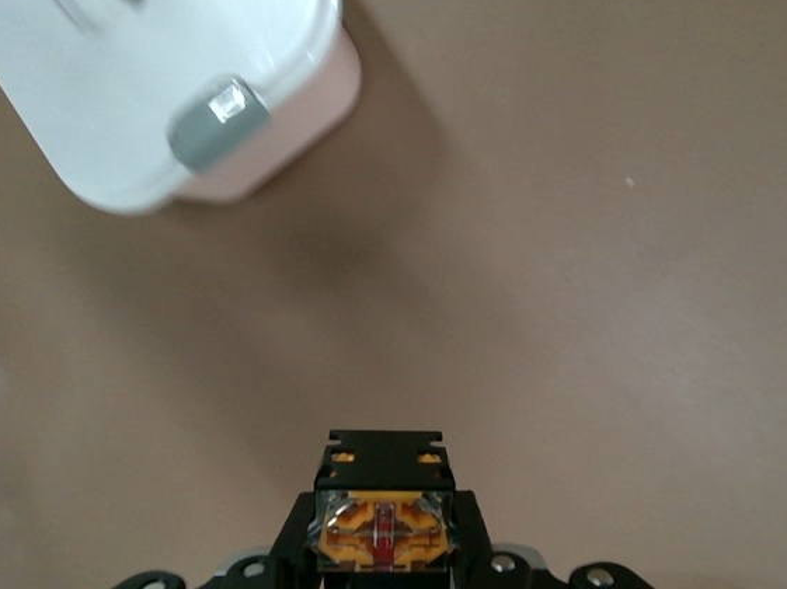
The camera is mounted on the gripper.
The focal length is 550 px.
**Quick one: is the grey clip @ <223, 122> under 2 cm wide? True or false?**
false

